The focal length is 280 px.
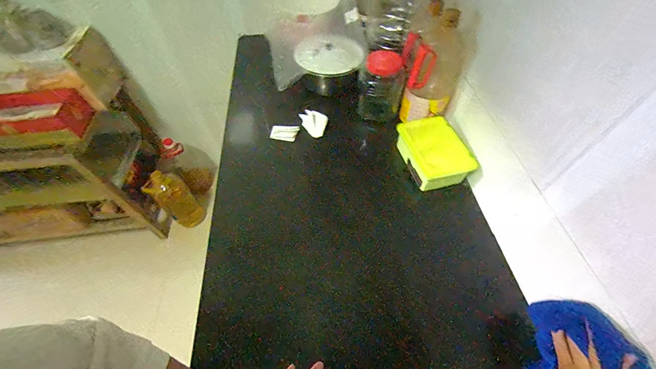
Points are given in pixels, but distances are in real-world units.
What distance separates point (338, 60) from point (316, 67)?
0.358ft

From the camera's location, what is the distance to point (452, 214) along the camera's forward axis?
59.7 centimetres

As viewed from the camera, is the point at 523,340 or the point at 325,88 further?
the point at 325,88

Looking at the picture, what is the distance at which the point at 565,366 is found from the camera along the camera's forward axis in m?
0.38

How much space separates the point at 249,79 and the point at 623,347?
2.588ft

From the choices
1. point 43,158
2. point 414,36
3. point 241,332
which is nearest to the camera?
point 43,158

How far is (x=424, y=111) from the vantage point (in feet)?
2.22

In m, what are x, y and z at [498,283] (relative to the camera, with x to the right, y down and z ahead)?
(0.307, 0.178, 0.499)

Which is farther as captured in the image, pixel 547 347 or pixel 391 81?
pixel 391 81

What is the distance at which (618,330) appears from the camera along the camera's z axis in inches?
13.54

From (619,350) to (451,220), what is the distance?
296mm

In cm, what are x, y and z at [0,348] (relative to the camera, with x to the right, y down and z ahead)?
(-27.4, 13.7, 23.2)

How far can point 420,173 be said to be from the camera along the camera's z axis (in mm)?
641

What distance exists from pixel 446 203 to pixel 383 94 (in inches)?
12.72

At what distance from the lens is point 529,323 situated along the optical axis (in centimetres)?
44.6

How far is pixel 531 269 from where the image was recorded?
1.961 ft

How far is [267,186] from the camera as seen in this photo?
66.0 centimetres

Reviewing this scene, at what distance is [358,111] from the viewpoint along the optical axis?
74.3 cm

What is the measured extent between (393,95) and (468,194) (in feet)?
1.02

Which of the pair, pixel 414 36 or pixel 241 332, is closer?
pixel 241 332

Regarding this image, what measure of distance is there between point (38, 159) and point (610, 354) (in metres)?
0.70

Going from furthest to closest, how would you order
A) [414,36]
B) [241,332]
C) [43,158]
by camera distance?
[414,36]
[241,332]
[43,158]

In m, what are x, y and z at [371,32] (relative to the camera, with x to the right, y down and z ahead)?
(0.134, -0.464, 0.848)
